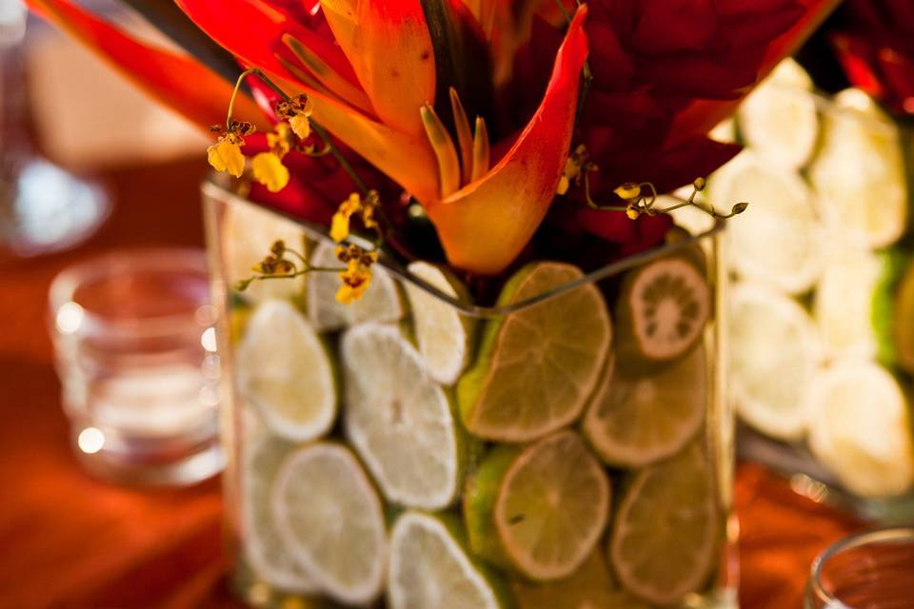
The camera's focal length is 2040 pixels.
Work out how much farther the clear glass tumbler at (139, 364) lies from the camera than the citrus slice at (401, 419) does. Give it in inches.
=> Roughly 5.9 in
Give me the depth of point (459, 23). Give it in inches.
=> Roughly 16.5 in
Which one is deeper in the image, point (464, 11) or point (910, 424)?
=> Point (910, 424)
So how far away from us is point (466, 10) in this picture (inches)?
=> Roughly 16.5 in
